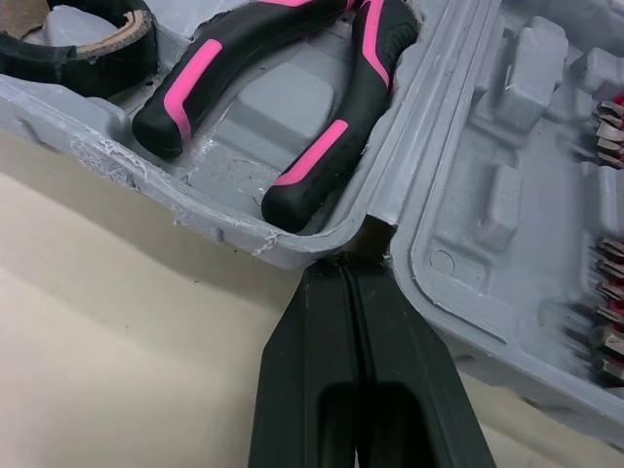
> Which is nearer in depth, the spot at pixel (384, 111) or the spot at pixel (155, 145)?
Looks like the spot at pixel (155, 145).
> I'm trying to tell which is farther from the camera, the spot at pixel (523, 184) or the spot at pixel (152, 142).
The spot at pixel (523, 184), I'd say.
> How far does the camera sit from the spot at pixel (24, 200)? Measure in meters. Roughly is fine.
Depth: 0.10m.
